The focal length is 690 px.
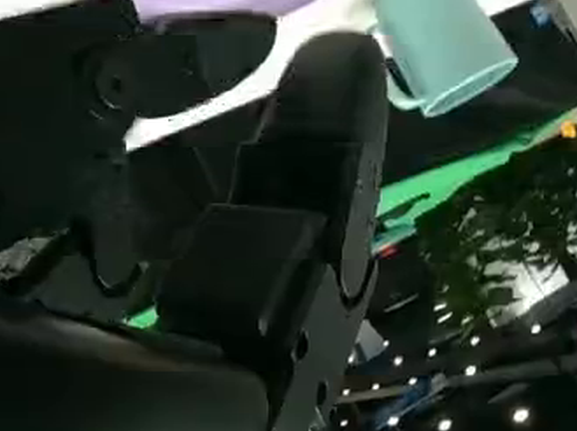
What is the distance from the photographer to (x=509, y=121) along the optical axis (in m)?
1.099

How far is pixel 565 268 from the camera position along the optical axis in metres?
4.518

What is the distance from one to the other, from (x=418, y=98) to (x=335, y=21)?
3.57 inches

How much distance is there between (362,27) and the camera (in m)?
0.564

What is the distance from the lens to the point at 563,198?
4288 mm

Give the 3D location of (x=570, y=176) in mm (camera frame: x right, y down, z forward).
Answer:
(1753, -246, 4284)

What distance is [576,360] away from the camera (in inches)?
178.90

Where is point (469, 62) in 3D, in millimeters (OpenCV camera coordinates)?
(125, -107, 477)

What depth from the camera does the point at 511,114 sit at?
3.623 feet

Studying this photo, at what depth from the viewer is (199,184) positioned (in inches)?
35.50

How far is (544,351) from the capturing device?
4665 millimetres

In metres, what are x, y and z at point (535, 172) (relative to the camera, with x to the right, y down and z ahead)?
(1.542, -0.269, 4.306)

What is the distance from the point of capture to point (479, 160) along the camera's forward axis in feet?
3.691
